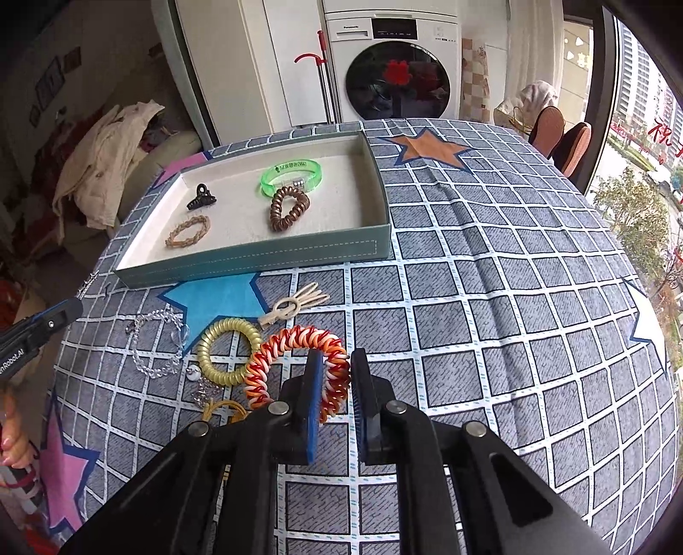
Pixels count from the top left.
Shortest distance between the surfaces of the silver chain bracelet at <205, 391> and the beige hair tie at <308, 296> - 0.05 metres
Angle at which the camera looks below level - 51 deg
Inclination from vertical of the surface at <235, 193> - 90 deg
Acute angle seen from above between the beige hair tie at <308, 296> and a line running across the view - 33 deg
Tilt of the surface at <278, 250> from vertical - 3 deg
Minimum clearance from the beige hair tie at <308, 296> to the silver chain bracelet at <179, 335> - 0.07 metres
